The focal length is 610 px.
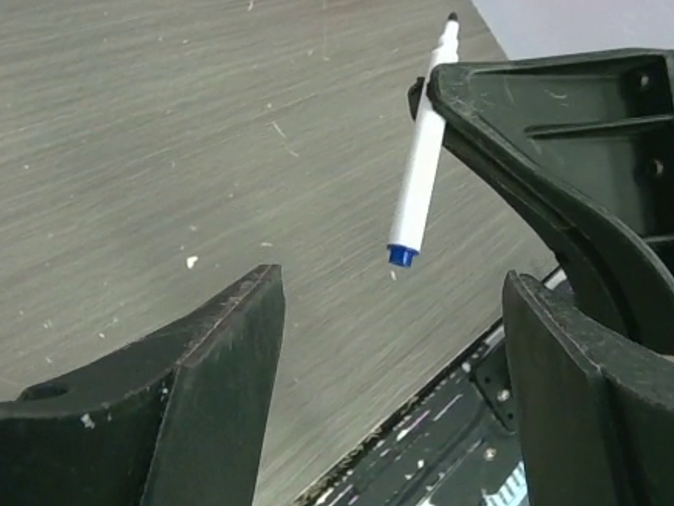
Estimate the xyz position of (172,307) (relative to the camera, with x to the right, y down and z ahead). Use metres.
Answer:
(-0.119, 0.039, 0.462)

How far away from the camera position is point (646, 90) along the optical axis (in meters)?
0.188

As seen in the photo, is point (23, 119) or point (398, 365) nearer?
point (23, 119)

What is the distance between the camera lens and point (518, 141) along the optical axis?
18.2 cm

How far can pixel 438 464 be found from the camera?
0.522 m

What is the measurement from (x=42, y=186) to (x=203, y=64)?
17.7 cm

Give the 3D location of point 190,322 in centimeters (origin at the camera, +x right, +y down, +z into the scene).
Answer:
(-2.5, 1.2, 10.8)

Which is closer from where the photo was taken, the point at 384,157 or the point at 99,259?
the point at 99,259

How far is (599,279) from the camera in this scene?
0.199 meters

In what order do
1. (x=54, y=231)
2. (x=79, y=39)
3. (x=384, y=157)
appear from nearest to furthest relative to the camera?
(x=54, y=231) → (x=79, y=39) → (x=384, y=157)

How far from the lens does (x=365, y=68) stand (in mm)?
637

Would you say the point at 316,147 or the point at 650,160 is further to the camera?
the point at 316,147

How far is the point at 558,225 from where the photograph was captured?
0.196 meters

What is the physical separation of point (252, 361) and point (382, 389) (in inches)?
16.38

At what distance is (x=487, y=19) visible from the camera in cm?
82.3

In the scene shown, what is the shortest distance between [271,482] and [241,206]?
215 millimetres

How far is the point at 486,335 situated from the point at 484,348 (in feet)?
0.055

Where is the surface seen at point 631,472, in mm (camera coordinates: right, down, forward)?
(34, 25, 67)

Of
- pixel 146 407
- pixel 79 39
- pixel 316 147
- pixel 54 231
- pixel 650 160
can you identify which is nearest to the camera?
pixel 146 407

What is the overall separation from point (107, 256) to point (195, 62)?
195mm

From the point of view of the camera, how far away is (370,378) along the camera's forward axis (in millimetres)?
519

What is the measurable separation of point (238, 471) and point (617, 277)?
13.7 centimetres

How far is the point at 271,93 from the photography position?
56.7cm
